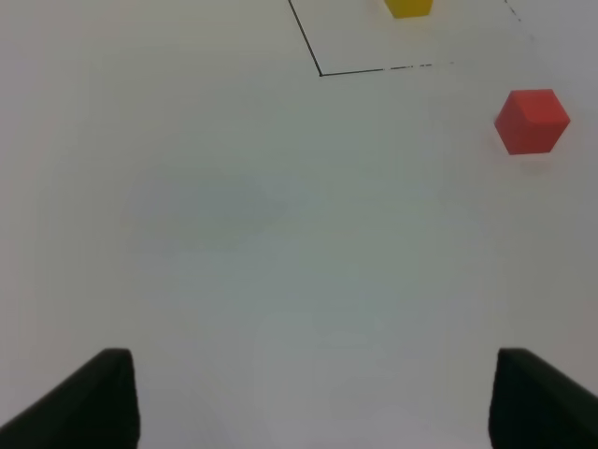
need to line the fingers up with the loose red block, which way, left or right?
right

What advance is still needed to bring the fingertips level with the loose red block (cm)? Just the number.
34

